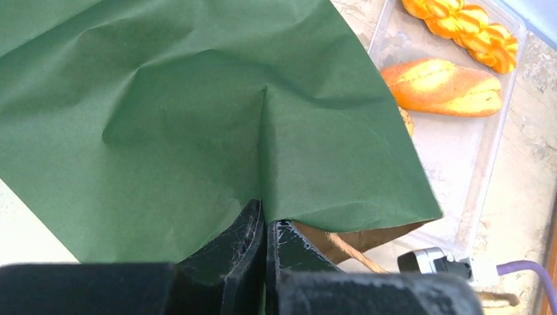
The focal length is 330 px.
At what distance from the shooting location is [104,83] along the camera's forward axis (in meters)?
0.23

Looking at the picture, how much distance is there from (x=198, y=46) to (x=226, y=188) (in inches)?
3.75

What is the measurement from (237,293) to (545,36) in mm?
693

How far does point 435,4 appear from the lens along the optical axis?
406 millimetres

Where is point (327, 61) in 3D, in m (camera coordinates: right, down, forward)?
(0.027, -0.052, 0.176)

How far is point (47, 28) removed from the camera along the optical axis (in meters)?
0.24

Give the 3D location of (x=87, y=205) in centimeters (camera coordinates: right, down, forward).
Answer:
(-12.5, 3.1, 21.6)

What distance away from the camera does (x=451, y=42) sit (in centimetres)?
45.8

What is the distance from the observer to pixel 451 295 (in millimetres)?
32

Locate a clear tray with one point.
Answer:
(460,148)

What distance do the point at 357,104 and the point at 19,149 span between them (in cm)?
22.0

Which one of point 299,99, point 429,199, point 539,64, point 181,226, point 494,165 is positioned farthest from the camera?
point 539,64

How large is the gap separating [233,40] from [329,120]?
9.2 cm

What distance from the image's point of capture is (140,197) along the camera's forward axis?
200 mm

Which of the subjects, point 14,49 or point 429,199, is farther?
point 14,49

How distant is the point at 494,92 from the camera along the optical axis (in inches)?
16.69

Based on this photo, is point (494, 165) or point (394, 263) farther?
point (494, 165)

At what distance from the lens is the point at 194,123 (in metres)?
0.19
